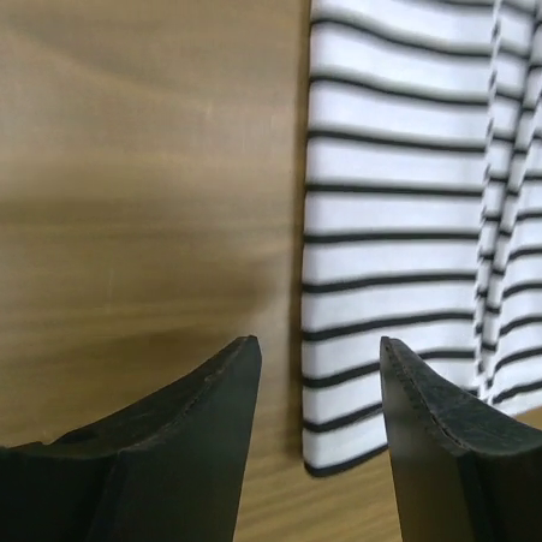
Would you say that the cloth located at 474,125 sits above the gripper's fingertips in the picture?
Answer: Yes.
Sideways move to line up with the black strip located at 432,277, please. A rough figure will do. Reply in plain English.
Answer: Best guess: 5 cm to the right.
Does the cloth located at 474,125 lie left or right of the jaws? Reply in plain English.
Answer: Should be right.
